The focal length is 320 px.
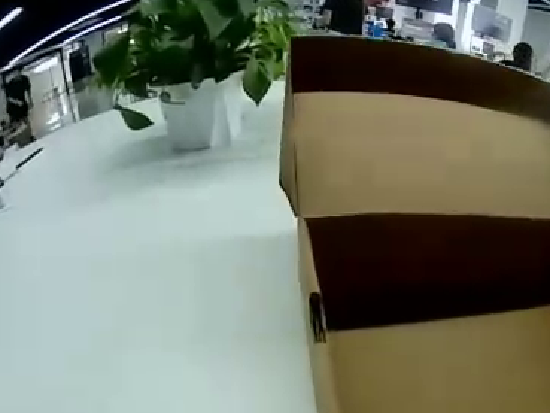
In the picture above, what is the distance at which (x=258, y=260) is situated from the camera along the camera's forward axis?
301 mm

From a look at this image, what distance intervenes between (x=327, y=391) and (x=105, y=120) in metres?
1.052

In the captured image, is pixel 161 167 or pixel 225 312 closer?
pixel 225 312

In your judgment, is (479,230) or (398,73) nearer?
(479,230)

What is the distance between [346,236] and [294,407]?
0.120 m

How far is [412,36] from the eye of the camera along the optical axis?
2.682 metres

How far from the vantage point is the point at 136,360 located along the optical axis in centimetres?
21.9

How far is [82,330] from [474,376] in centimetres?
34.3

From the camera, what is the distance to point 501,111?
0.245 metres

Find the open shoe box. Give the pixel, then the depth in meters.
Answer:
(476, 346), 0.183 meters

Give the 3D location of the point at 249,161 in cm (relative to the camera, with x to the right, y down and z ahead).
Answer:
(-4.0, -7.0, 48.4)

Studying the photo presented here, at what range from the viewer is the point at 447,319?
0.678ft

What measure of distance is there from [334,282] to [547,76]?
11.750 feet

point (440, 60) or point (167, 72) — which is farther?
point (167, 72)

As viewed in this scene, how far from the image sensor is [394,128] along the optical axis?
0.237m

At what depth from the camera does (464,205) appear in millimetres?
194

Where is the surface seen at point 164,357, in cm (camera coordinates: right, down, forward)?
(-9.3, 11.2, 22.0)

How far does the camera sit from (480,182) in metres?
0.204
